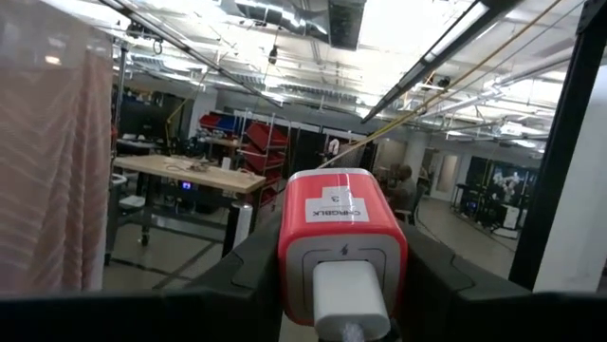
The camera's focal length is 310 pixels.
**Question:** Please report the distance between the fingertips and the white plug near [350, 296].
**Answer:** 4.2 centimeters.

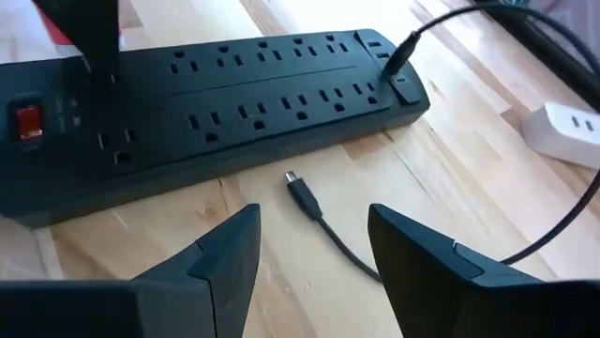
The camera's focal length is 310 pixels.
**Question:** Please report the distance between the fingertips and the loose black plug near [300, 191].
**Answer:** 9.4 centimeters.

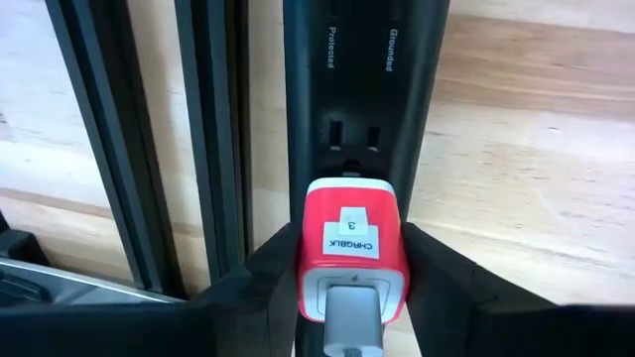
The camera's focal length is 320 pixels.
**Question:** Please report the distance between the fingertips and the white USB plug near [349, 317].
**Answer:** 3.4 centimeters.

